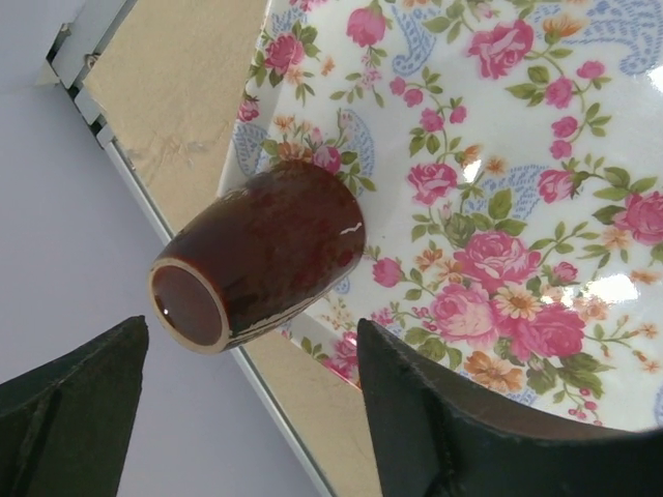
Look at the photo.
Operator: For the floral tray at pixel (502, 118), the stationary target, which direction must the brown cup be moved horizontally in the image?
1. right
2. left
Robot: 1
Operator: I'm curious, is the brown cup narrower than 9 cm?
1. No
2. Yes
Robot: 2
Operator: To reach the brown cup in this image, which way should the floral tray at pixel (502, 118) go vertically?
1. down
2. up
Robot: 1
